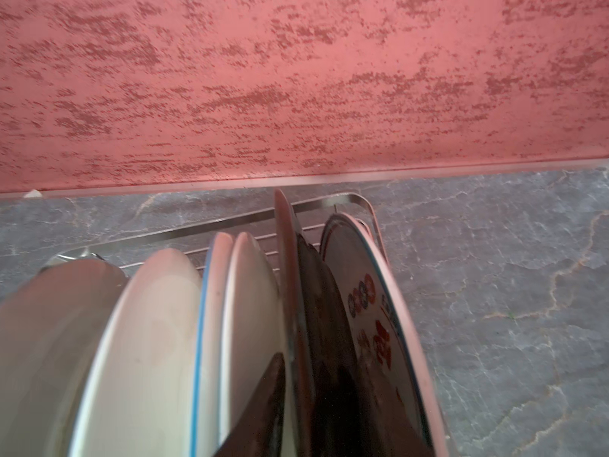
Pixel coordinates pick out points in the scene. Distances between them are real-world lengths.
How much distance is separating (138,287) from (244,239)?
55mm

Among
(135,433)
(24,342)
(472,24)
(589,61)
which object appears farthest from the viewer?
(589,61)

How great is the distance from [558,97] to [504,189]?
113 millimetres

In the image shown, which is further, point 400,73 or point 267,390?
point 400,73

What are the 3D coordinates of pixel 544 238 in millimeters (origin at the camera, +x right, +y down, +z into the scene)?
(295, 12, 300)

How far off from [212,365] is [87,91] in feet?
1.210

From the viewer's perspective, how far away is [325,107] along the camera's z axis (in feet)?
1.017

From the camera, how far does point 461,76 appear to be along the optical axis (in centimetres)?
27.1

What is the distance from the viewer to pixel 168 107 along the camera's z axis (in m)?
0.323

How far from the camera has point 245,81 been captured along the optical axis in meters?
0.288

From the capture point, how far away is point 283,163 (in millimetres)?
398

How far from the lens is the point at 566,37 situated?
23.4 cm

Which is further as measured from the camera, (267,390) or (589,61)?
(589,61)

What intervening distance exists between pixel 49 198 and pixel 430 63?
0.600 m

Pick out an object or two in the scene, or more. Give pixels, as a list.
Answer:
- large dark-striped plate (304, 285)

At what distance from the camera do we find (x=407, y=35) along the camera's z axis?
0.239 meters

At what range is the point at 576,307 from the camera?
0.861ft

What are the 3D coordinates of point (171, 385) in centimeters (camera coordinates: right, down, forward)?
(-6.2, 6.8, 12.6)
